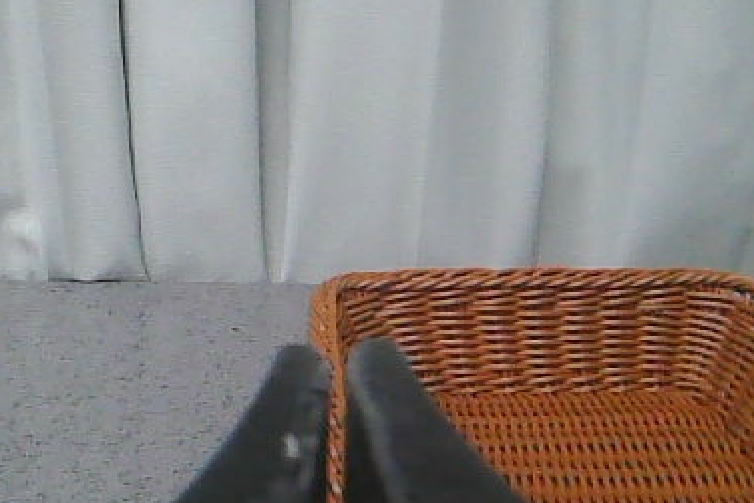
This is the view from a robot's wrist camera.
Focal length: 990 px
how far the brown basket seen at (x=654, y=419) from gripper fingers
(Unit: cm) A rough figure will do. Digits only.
42

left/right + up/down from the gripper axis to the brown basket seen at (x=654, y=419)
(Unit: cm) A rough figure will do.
16 right, 21 down

